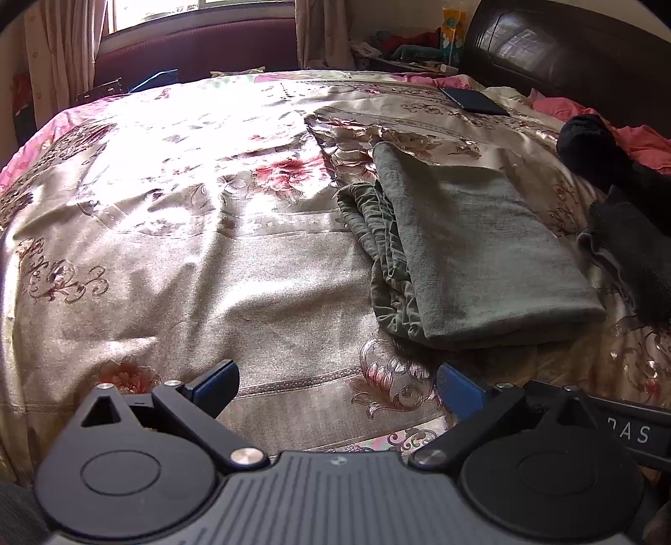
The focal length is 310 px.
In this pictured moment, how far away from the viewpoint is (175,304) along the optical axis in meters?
0.21

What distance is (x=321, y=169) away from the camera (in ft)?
1.14

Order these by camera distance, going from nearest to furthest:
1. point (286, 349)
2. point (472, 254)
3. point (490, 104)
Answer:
point (286, 349), point (472, 254), point (490, 104)

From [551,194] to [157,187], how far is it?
563 millimetres

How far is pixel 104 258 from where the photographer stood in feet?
0.77

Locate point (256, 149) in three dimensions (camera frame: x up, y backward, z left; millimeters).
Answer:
(198, -396, 114)

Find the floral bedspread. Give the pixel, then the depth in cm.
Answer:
[209, 251], 24.9 cm

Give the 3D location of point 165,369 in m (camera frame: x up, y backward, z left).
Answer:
(-0.052, -0.178, 0.113)

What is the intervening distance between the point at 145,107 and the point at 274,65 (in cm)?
139.6

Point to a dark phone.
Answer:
(474, 100)

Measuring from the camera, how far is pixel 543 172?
417 mm

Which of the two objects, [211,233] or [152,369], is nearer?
[152,369]

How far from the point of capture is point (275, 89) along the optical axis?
67.7 centimetres

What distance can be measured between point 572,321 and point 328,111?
0.54 meters

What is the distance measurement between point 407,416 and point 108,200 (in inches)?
15.60

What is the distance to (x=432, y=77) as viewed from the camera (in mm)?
1073

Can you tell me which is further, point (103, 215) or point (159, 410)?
point (103, 215)

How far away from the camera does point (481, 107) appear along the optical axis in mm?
745

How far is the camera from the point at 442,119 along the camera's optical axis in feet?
1.86

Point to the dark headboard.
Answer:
(565, 50)
